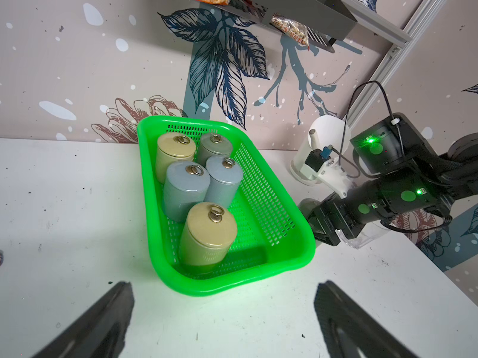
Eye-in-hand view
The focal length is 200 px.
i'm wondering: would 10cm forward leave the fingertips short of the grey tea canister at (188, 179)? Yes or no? Yes
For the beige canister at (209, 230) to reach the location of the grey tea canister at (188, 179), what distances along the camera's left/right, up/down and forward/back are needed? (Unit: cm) 4.2cm left / 6.6cm up / 6.3cm forward
